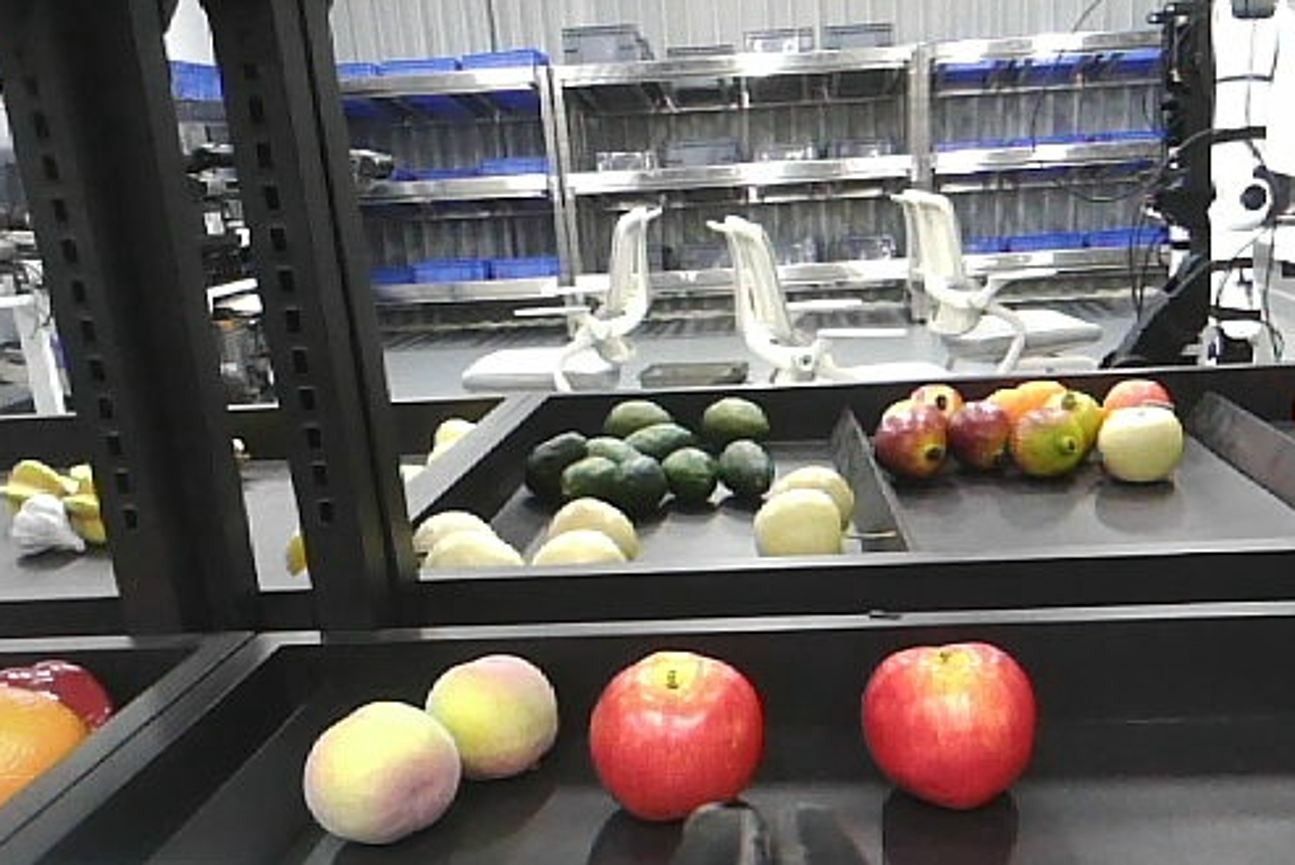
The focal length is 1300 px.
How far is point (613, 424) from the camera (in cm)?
153.3
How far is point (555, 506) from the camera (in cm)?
137.5
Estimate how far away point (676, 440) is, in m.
1.435
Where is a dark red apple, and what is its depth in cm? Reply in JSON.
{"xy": [946, 711], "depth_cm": 70.0}
